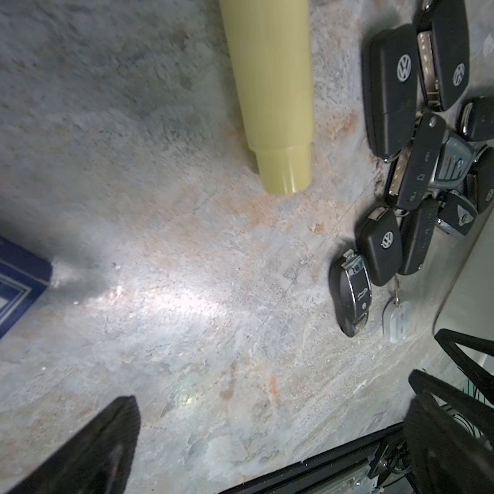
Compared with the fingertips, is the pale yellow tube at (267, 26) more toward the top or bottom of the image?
top
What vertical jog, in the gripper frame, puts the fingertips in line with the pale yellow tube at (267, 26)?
up by 10.9 centimetres
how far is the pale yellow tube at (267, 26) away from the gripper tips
12.1 centimetres
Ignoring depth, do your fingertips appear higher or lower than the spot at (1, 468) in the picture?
higher
